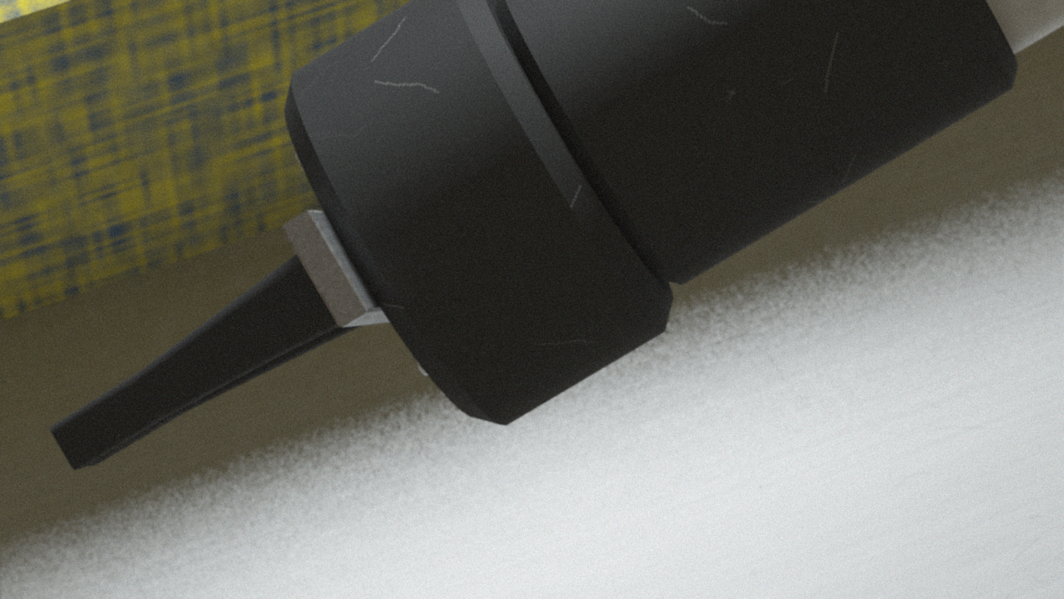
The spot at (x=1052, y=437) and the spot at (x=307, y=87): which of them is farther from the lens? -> spot at (x=1052, y=437)
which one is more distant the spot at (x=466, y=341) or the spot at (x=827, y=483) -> spot at (x=827, y=483)
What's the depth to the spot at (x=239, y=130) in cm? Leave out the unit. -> 96.7
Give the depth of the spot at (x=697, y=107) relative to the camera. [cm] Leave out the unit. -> 58.1
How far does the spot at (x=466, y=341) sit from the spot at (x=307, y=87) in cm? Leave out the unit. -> 5.5
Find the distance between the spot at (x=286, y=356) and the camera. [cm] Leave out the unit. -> 63.0
